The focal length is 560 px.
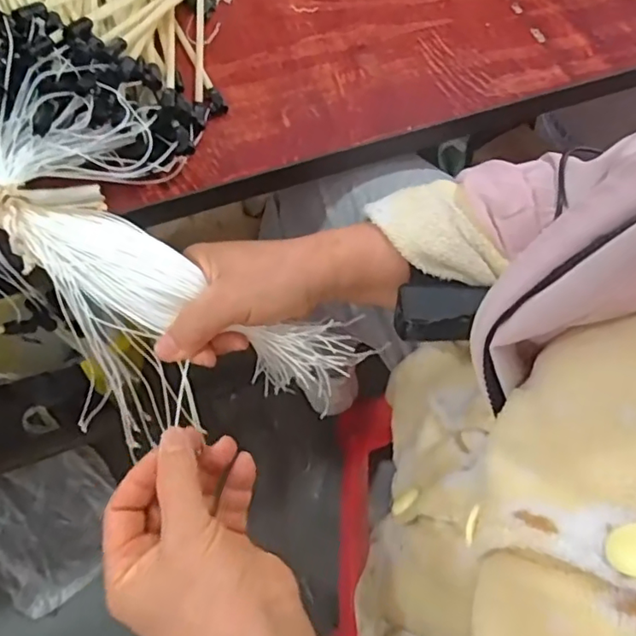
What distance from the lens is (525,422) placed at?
260 millimetres

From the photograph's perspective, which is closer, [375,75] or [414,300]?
[414,300]

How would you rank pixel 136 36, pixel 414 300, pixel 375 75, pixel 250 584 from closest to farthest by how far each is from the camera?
pixel 250 584 → pixel 414 300 → pixel 136 36 → pixel 375 75

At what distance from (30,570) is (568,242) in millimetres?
933

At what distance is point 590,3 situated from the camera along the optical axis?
0.486 meters

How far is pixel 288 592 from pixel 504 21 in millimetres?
472

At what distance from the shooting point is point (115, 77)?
347mm

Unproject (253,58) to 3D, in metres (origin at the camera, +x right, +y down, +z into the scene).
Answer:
(-0.056, -0.225, 0.447)

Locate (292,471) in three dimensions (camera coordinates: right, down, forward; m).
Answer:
(-0.042, 0.230, 0.956)

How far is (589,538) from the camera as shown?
0.211 meters

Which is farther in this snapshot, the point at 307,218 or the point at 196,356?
the point at 307,218

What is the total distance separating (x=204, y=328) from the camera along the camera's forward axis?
13.69 inches

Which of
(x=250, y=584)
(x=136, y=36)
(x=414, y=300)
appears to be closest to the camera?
(x=250, y=584)

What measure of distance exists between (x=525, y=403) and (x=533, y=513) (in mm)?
54

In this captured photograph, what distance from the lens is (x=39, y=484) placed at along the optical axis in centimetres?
93.4

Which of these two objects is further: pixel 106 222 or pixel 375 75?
pixel 375 75

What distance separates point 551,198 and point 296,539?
0.734m

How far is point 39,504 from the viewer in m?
0.926

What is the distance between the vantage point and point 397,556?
1.255 ft

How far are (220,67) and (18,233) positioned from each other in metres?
0.214

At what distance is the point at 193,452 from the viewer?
0.333 m

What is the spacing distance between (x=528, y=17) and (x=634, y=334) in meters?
0.383

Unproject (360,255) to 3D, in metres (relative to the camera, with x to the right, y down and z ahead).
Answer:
(0.027, -0.043, 0.357)
